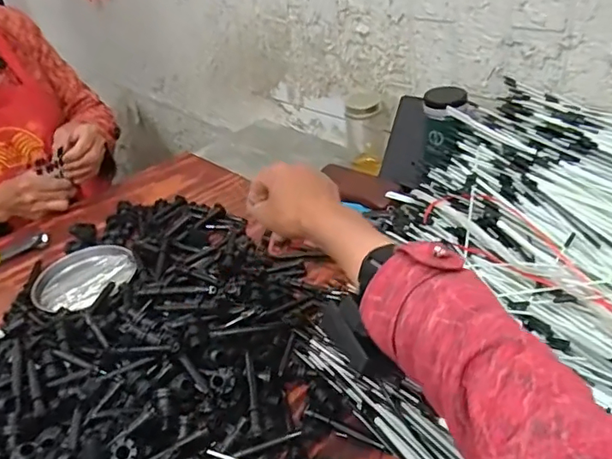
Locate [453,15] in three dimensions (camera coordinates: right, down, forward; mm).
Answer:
(217, -315, 746)

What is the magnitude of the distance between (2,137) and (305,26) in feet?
2.121

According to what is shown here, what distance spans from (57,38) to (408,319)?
71.73 inches

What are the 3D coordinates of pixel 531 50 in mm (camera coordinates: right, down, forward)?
(309, -245, 683)

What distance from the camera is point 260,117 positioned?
1247 mm

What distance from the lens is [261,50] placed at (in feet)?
3.707

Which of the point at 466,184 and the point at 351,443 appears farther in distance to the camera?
the point at 466,184

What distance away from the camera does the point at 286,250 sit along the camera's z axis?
30.11 inches

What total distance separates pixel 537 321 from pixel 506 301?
0.114 feet

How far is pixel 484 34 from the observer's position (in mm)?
724

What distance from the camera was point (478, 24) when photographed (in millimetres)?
724

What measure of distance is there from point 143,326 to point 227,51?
82.3cm

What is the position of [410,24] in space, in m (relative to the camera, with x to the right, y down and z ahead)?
(0.167, -0.326, 0.810)

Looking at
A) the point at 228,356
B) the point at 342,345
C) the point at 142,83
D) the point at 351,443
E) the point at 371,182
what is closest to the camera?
the point at 342,345

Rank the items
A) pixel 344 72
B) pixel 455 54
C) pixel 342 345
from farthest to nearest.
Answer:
pixel 344 72, pixel 455 54, pixel 342 345

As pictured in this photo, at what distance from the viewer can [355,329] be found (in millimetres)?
374

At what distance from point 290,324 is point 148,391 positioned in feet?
0.548

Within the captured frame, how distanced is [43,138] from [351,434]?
97.2 centimetres

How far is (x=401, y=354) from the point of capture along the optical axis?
12.98 inches

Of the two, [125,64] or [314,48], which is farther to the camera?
[125,64]

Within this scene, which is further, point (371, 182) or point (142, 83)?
point (142, 83)

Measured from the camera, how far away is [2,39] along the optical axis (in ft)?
3.564

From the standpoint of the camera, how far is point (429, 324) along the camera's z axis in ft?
1.004
